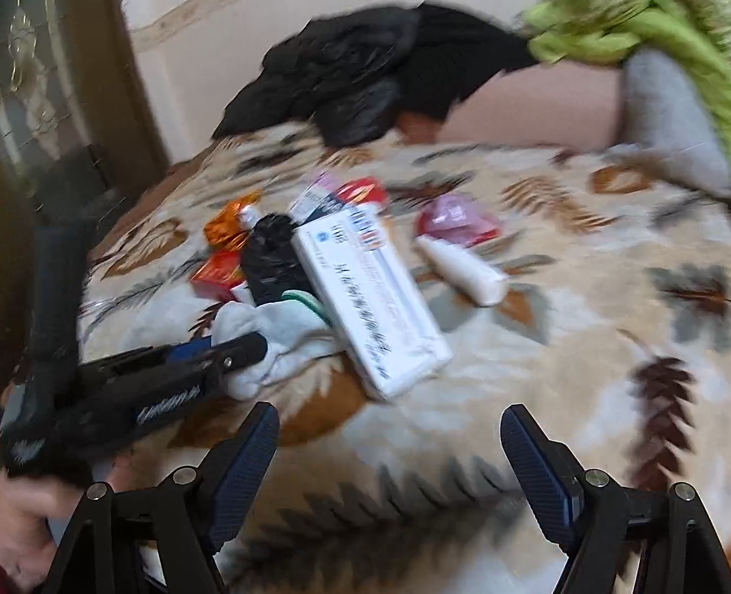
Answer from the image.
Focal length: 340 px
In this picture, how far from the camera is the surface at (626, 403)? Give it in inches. 6.5 in
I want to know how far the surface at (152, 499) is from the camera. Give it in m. 0.063 m
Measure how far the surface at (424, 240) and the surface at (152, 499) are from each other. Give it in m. 0.292 m
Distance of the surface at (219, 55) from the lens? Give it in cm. 82.0 cm
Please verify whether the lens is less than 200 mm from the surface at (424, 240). no
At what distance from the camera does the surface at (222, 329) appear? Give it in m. 0.215 m
